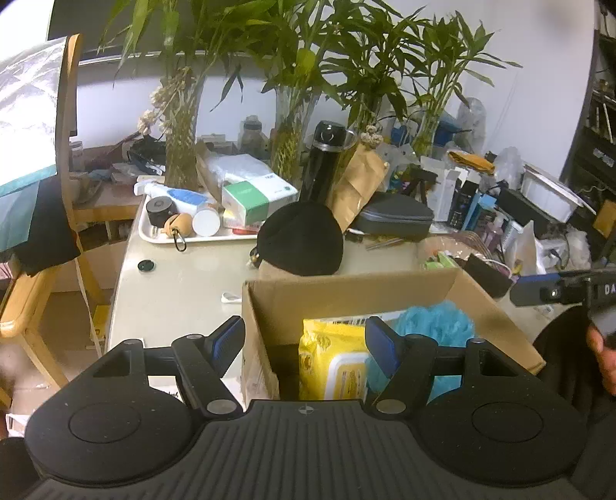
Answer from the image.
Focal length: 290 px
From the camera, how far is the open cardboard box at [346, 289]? Approximately 10.5in.
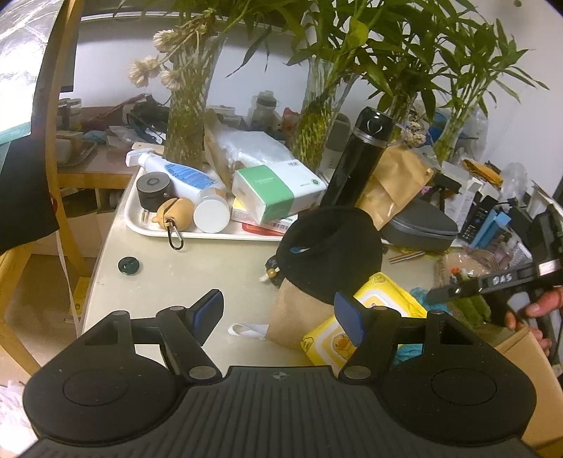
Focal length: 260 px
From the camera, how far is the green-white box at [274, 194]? Approximately 15.3in.
